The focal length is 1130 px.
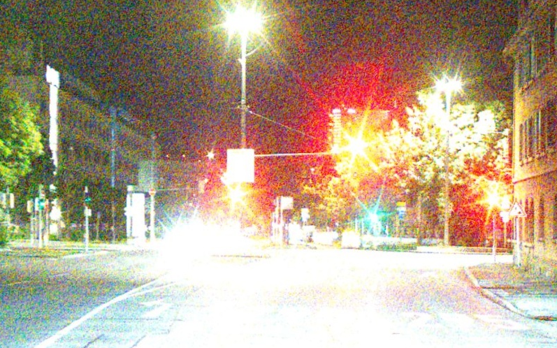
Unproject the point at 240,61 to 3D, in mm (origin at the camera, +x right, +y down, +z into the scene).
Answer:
(-2212, -6063, 64063)

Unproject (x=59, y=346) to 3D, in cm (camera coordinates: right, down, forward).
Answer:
(-291, 218, 1478)

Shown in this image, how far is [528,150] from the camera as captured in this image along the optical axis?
48.7m

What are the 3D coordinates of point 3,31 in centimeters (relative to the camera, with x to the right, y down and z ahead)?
(-1632, -800, 6663)

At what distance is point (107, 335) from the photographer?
16586 millimetres

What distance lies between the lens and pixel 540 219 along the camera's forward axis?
45.5 metres

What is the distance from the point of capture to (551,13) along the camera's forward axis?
42540mm

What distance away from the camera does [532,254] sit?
4745 centimetres

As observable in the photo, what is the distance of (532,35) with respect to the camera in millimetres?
48456

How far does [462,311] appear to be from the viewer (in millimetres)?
24691

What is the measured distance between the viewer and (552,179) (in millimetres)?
41974

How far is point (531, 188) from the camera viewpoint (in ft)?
159

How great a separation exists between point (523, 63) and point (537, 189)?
740cm
